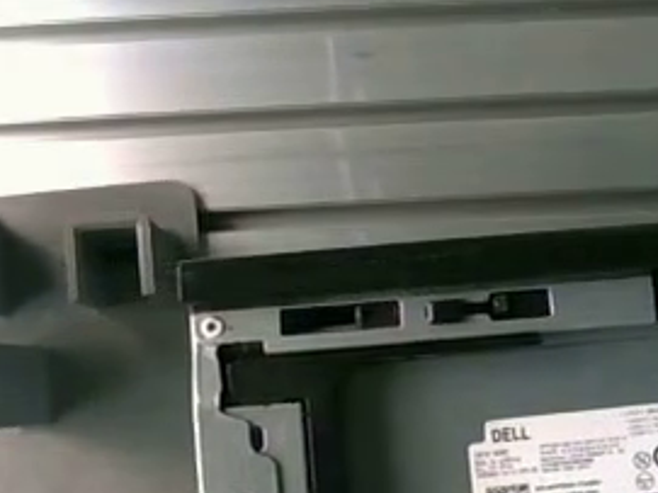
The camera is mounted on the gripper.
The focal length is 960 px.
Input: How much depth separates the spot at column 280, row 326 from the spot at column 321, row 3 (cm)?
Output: 18.7 centimeters
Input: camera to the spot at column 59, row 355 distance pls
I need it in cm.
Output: 38.1 centimeters
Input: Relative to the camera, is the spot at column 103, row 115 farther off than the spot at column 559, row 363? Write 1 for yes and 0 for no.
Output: 1
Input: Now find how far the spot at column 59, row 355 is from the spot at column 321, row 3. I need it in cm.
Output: 17.5 centimeters
